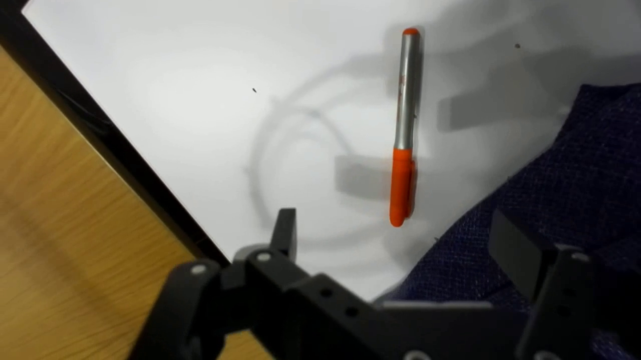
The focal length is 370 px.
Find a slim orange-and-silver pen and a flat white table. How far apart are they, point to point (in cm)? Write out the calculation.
Slim orange-and-silver pen: at (404, 115), depth ≈ 24.1 cm
Flat white table: at (175, 100), depth ≈ 27.3 cm
Offset in the image plane ≈ 16.4 cm
Depth offset = 27.3 - 24.1 = 3.2 cm
Total distance = √(offset in the image plane² + depth offset²) = √(16.4² + 3.2²) = 16.7 cm
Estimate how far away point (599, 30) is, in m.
0.202
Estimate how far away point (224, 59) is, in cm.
25.2
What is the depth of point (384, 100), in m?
0.243
